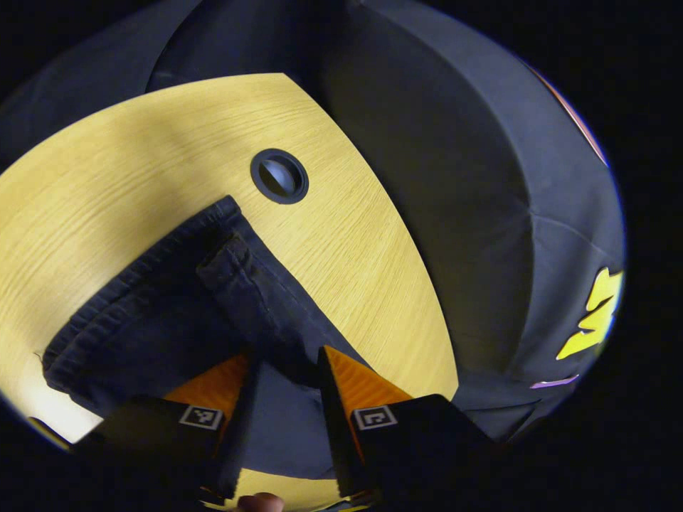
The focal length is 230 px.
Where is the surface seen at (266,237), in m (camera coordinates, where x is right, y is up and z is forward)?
(-0.054, 0.015, 0.157)

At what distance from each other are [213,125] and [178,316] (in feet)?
0.547

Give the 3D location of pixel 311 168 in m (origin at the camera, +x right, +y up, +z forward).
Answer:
(-0.026, 0.098, 0.208)

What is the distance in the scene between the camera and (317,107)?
239 millimetres

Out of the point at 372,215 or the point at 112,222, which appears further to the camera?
the point at 372,215

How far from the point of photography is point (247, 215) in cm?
14.9

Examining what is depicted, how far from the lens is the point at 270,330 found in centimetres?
13.8

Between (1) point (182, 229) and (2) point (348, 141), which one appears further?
(2) point (348, 141)

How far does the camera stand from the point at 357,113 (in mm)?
231

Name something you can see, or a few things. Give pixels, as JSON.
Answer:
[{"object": "round dark cable grommet", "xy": [279, 176]}, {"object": "light wooden table", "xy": [77, 192]}]

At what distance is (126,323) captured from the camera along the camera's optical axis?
0.239 ft

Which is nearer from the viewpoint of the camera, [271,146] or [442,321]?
[271,146]

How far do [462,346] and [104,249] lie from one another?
641 mm

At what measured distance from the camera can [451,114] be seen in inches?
7.01

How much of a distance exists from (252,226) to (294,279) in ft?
0.176

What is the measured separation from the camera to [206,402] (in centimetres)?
6.1

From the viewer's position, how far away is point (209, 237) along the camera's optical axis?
121 millimetres

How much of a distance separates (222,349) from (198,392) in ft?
0.155
